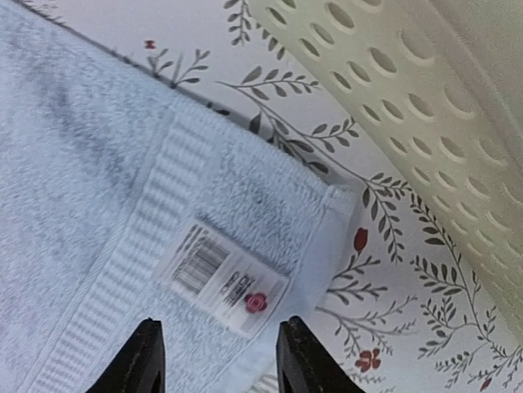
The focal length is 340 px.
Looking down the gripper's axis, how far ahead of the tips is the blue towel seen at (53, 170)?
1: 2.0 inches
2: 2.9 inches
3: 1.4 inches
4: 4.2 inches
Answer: 1
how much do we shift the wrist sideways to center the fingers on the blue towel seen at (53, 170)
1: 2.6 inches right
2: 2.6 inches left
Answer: 2
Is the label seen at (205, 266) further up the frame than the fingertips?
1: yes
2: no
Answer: 1
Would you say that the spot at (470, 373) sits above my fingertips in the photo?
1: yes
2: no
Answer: 2
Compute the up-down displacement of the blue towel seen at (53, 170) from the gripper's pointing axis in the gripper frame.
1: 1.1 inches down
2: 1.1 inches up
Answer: 2
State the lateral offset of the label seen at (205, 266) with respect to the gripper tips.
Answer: 0.2 inches left
